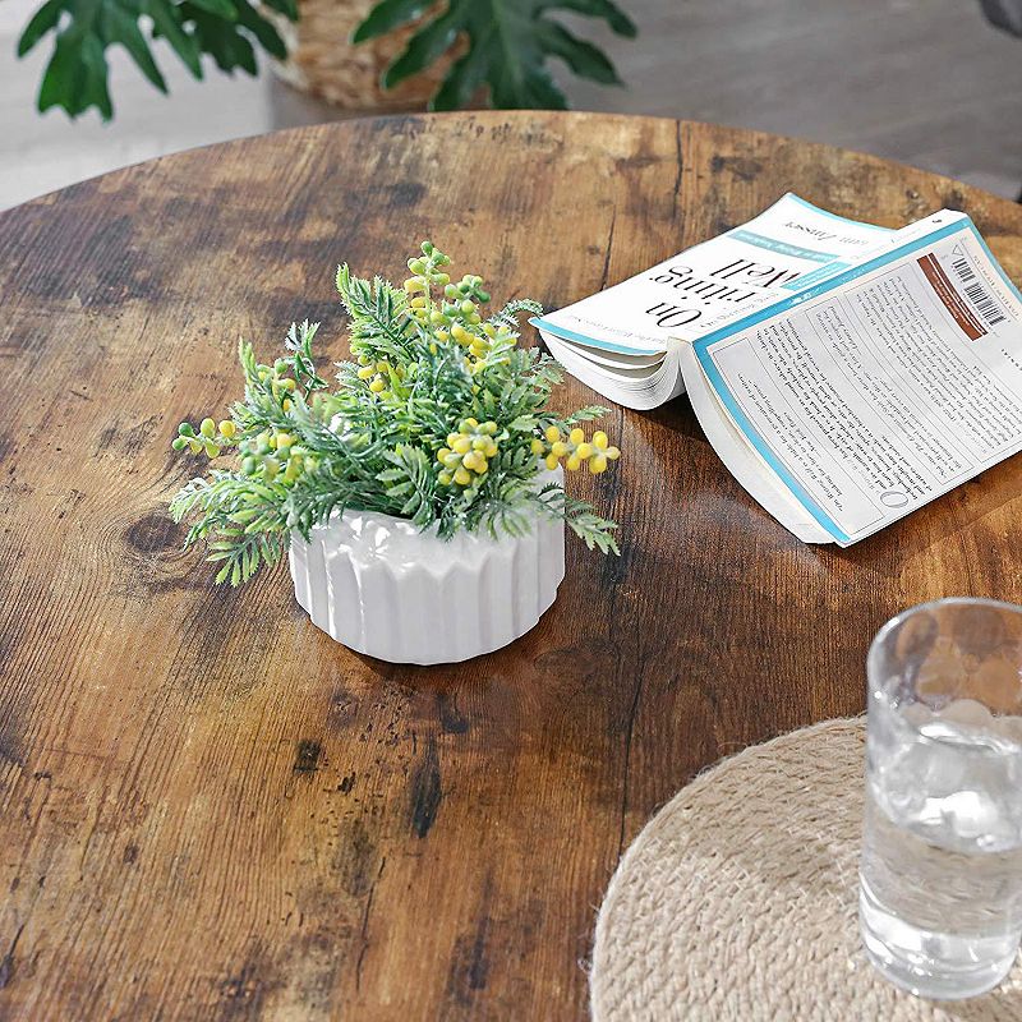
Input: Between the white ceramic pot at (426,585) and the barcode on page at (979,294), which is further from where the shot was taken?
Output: The barcode on page
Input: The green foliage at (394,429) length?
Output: 185 mm
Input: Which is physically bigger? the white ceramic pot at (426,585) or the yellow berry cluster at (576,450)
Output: The white ceramic pot
